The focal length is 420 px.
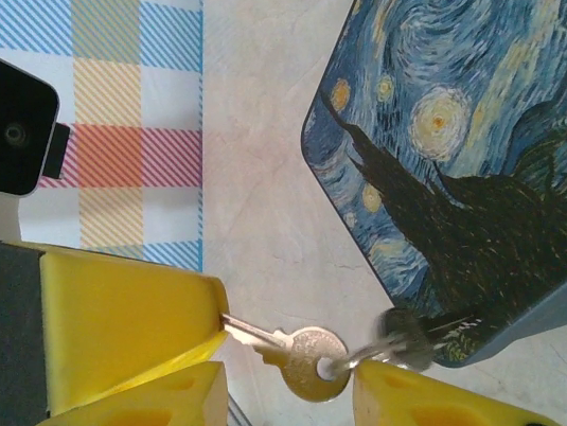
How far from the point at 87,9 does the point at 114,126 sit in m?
0.154

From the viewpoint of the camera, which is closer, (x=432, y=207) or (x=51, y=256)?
(x=51, y=256)

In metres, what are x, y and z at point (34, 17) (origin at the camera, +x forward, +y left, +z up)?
(0.529, 0.315, 0.248)

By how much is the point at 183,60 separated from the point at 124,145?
0.153 m

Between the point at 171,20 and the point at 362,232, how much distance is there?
556 mm

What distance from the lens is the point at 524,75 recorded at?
108 millimetres

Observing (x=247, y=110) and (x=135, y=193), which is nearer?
(x=247, y=110)

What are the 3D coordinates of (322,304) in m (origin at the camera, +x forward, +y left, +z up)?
(0.334, -0.032, -0.074)

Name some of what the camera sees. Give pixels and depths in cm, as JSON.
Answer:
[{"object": "small brass-coloured metal key", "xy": [303, 364], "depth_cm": 9.2}]

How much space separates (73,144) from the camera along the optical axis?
56.9 cm

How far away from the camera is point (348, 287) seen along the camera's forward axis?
30.2 centimetres

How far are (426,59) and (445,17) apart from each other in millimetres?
13

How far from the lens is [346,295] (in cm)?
30.5

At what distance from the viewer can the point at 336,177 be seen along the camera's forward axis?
18.2 cm

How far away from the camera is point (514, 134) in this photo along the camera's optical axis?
0.111 m

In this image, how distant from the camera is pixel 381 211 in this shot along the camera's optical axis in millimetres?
158

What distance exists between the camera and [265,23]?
1.329 ft

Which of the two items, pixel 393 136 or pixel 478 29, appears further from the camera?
pixel 393 136
